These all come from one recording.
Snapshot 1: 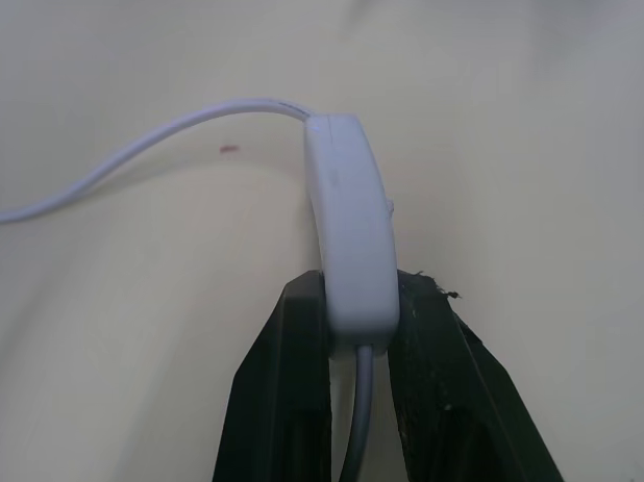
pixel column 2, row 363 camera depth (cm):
11.4
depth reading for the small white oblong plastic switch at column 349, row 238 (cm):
7.8
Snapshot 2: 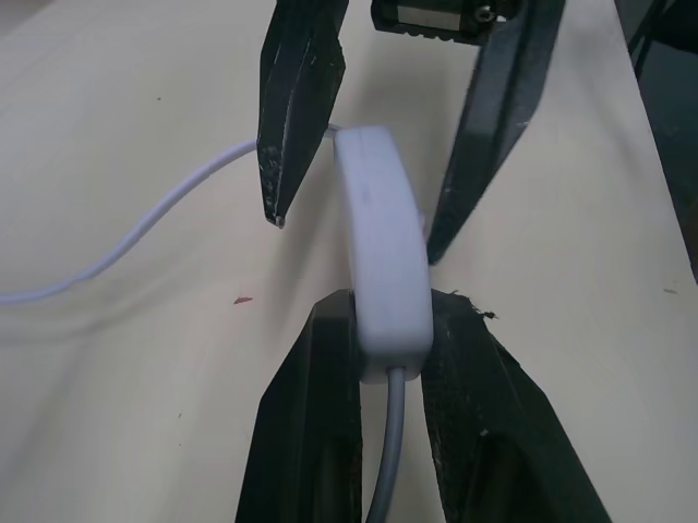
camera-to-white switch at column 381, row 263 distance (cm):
7.7
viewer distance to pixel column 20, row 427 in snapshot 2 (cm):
14.3
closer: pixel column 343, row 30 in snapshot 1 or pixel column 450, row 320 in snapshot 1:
pixel column 450, row 320 in snapshot 1
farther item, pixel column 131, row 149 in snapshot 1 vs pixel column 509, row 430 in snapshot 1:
pixel column 131, row 149 in snapshot 1
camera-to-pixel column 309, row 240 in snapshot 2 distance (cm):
18.3
